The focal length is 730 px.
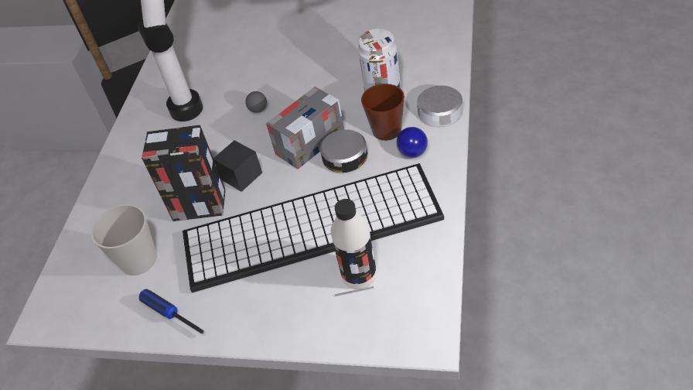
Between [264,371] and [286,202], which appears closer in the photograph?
[286,202]

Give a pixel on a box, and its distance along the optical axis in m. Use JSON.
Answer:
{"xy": [184, 172], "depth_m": 1.211}

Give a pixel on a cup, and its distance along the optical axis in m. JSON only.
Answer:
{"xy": [384, 101], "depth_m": 1.369}

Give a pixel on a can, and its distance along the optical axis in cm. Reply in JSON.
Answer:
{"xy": [343, 151], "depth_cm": 131.2}

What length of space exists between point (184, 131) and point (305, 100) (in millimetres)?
247

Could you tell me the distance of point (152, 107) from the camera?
152.4 centimetres

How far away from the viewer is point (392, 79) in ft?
4.524

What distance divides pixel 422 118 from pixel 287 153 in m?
0.264

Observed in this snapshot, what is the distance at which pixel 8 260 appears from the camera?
98.94 inches

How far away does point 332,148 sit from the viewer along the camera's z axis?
1.320 meters

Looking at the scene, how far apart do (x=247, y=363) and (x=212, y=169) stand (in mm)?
345

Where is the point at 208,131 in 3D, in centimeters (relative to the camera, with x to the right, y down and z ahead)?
(-27.5, -12.7, 145.1)

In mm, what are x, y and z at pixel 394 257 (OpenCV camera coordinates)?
(79, 101, 1185)

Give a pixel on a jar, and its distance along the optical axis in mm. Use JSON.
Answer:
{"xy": [378, 58], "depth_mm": 1334}

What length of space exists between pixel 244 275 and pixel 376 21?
70.7 centimetres

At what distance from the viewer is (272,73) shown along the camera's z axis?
60.75 inches

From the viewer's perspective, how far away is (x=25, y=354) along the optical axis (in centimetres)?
224.6

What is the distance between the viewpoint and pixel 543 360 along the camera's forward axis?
200.0cm

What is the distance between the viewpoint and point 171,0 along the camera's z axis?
2.290m

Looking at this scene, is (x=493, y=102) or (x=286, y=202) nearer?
(x=286, y=202)

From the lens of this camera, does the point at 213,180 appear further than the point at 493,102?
No
